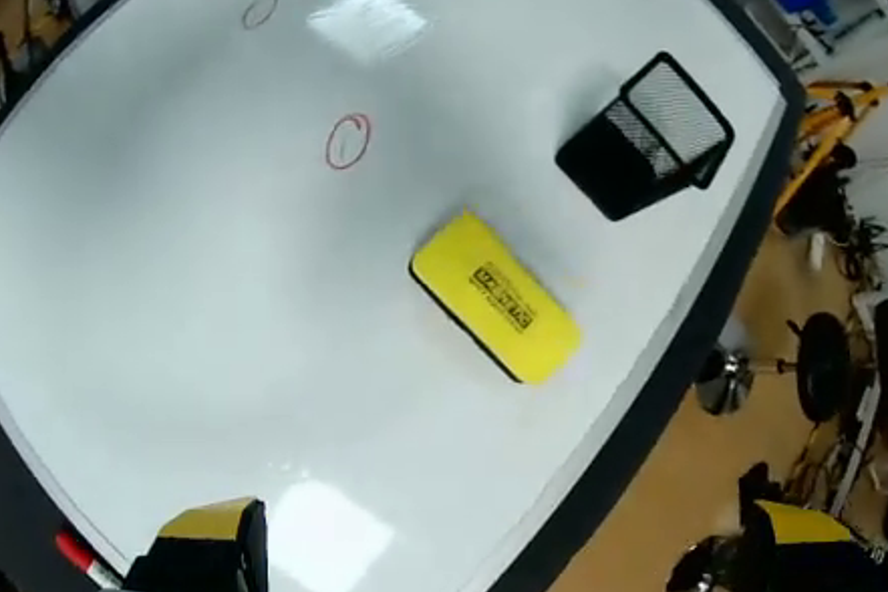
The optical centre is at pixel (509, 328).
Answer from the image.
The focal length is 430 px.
What is the position of the red circle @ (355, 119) in centimetres, measured from the camera along the axes x right, y up, z backward?
Answer:
-10.2, 14.0, -25.2
How many centimetres is the yellow eraser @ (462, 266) from the camera along each axis? The axes are x right, y up, z backward; give signed x, y, z.
Answer:
-2.6, 3.4, -24.5
